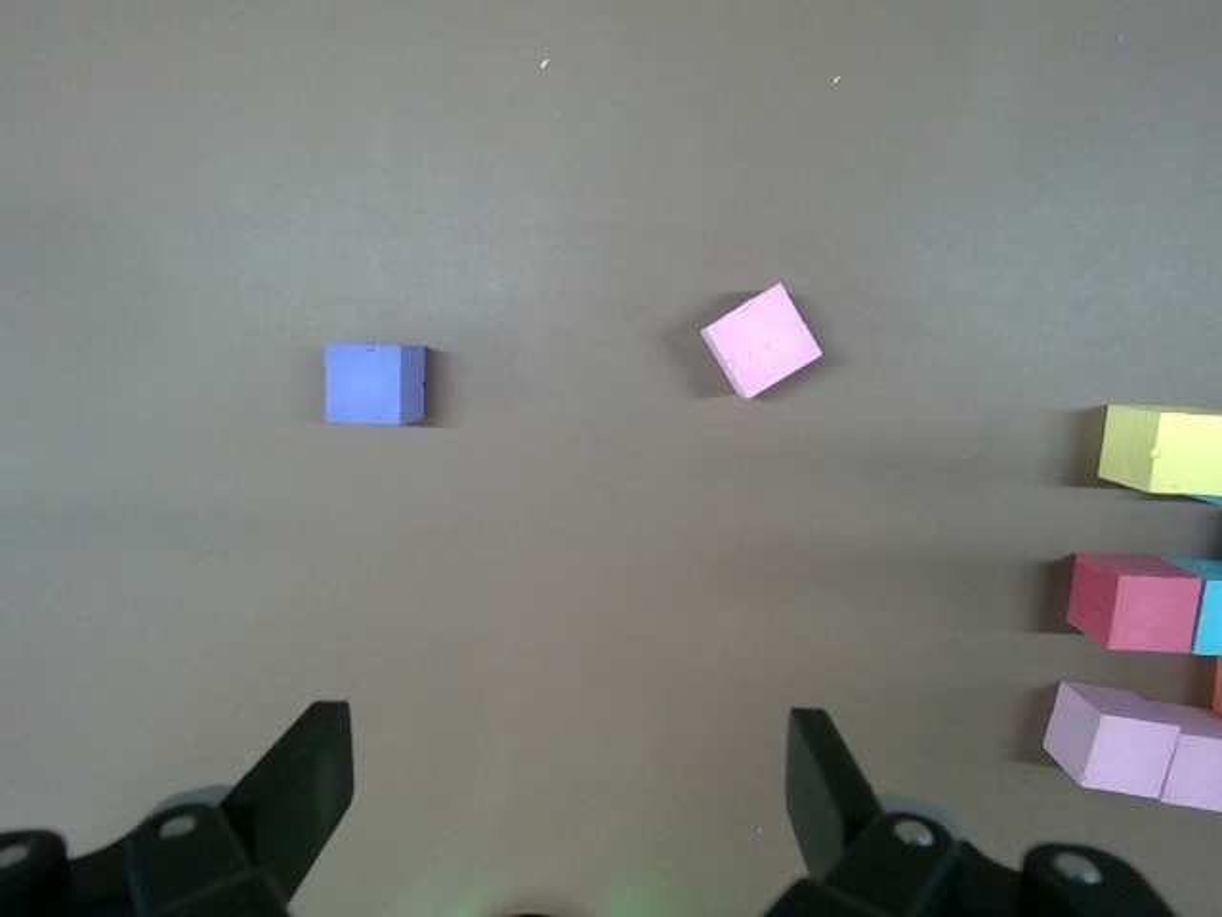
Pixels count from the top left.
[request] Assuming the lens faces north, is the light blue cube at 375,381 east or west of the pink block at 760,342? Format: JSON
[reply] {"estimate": "west"}
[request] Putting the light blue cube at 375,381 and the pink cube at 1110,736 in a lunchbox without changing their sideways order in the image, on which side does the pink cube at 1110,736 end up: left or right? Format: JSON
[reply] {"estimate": "right"}
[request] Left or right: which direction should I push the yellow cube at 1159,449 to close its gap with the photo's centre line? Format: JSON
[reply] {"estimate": "left"}
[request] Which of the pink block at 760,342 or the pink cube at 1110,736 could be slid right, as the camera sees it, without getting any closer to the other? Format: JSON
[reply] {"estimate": "the pink cube"}
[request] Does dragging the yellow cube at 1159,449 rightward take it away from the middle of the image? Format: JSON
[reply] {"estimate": "yes"}
